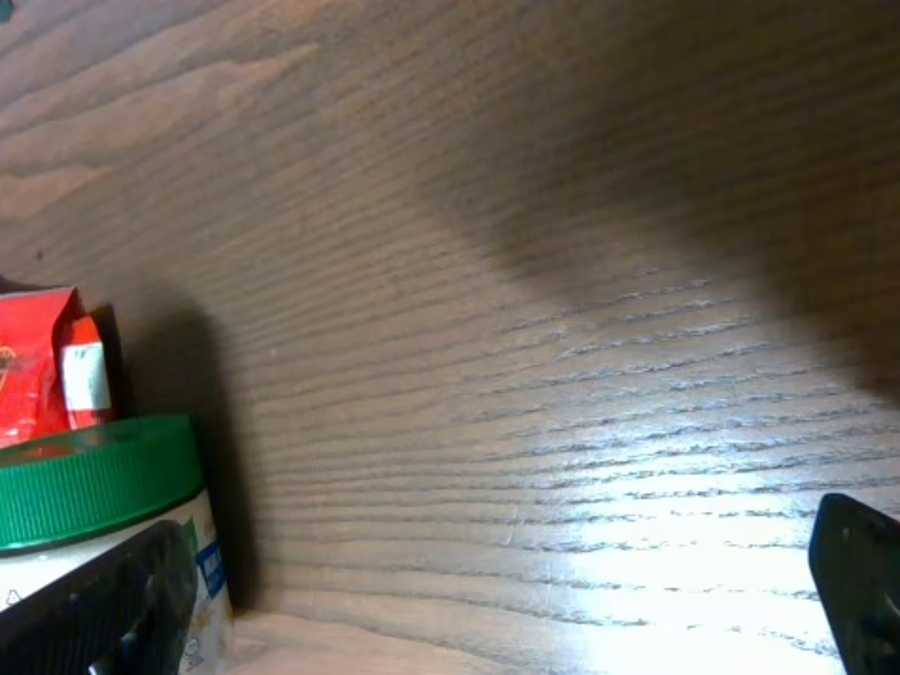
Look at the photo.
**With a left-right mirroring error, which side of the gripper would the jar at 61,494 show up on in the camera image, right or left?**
right

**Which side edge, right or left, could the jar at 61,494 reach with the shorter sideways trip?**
left

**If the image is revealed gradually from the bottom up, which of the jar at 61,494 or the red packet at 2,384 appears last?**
the red packet

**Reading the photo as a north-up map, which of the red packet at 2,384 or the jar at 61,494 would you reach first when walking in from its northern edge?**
the red packet

